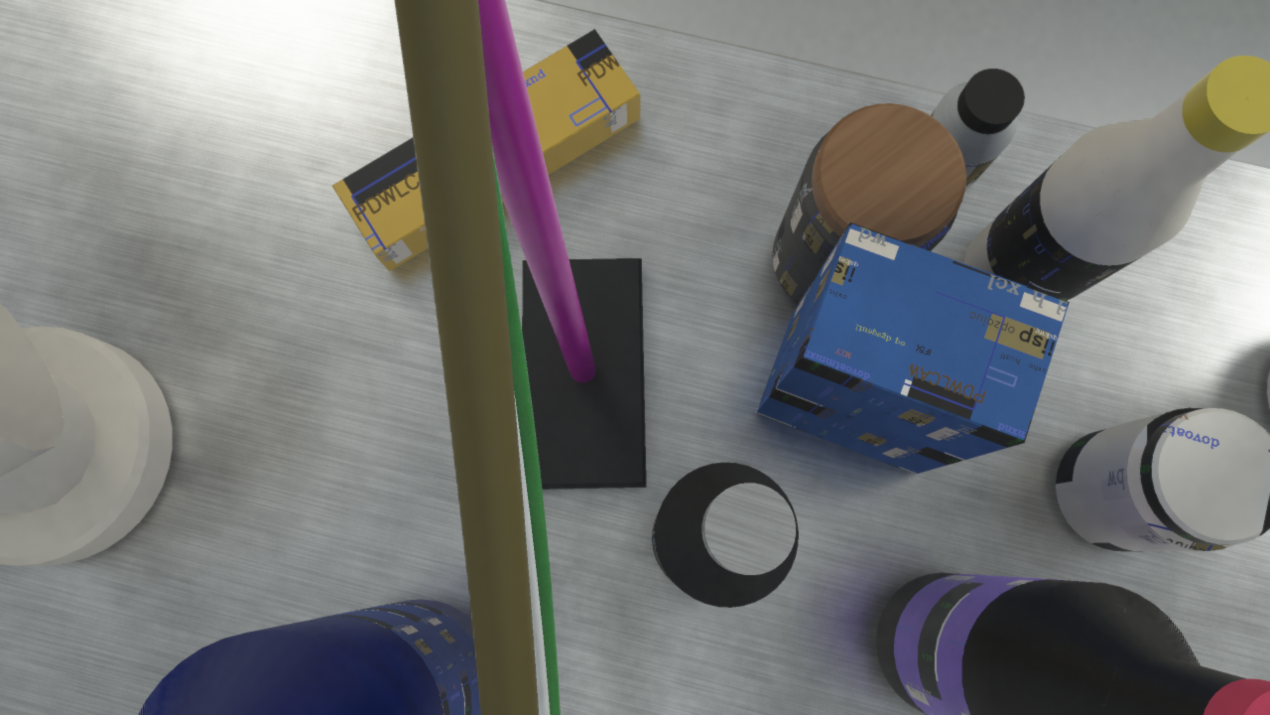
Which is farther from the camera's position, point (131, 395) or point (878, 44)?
point (878, 44)

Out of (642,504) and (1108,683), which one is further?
(642,504)

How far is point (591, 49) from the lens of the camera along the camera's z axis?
22.94 inches

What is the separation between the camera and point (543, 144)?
0.572m

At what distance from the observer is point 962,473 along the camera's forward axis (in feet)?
1.872

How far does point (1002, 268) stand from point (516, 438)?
407 mm

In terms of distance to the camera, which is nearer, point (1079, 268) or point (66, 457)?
point (1079, 268)

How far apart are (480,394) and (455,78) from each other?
2.28 inches

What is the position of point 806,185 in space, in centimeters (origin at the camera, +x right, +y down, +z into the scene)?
(8.0, -8.0, 47.7)

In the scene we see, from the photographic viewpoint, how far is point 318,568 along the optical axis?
22.16 inches

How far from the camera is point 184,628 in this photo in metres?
0.557

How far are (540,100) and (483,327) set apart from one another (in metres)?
0.419

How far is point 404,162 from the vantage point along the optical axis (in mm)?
570

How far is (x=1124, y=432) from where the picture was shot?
50.4 centimetres

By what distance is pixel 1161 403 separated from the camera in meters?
0.577

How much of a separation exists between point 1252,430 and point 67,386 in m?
0.584

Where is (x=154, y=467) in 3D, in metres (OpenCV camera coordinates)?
(-0.259, 0.059, 0.553)
